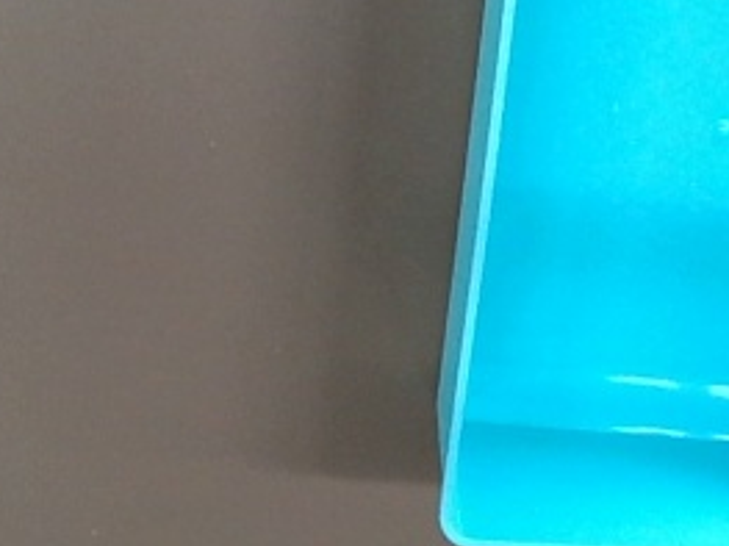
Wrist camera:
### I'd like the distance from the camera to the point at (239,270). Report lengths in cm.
Close to 49.8 centimetres.

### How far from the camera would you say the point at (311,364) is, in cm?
Around 51.3 centimetres.

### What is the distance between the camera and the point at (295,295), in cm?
Approximately 50.3 centimetres.

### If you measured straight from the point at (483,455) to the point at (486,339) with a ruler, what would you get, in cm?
About 5.5 centimetres apart.

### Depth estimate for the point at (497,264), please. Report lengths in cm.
Roughly 50.4 centimetres.

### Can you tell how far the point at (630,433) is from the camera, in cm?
Roughly 53.0 centimetres.

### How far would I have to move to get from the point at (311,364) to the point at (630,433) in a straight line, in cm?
Looks like 15.7 centimetres.

